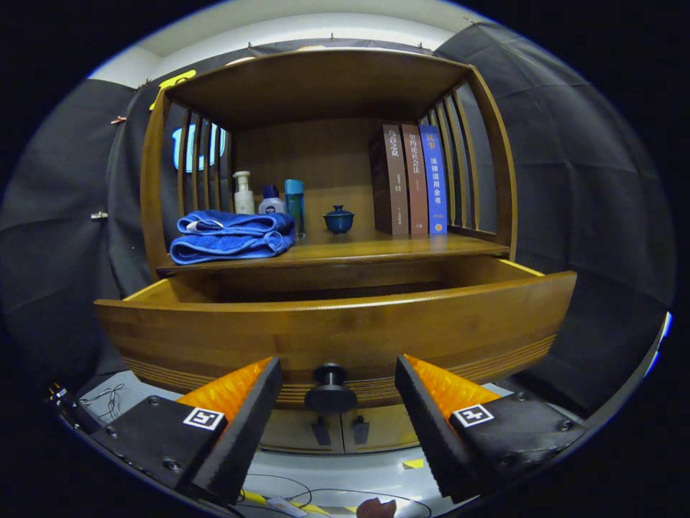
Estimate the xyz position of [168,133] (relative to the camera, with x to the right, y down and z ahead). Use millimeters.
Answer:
(-837, -712, 722)

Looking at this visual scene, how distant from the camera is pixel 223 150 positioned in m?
0.514

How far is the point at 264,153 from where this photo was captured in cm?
55.2

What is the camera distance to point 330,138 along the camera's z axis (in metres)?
0.551

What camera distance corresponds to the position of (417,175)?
16.56 inches

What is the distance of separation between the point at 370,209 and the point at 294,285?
313 mm

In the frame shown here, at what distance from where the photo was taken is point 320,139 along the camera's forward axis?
0.551m

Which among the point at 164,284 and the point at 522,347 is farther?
the point at 164,284

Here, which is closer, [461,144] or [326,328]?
[326,328]

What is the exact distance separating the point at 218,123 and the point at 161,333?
56.5cm

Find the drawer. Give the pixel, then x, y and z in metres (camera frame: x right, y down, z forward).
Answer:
[333,324], at (-0.008, 0.052, 0.158)

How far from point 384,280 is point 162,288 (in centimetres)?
36.4

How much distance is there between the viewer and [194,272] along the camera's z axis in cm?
27.3

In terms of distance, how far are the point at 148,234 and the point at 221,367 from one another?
249 millimetres

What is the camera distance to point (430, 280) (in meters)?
0.426

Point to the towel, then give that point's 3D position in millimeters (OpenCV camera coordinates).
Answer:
(231, 236), at (-153, -37, 294)

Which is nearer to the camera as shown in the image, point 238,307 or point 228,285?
point 238,307

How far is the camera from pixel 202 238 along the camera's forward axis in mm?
282

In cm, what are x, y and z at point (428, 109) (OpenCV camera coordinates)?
(20.8, -42.8, 44.5)
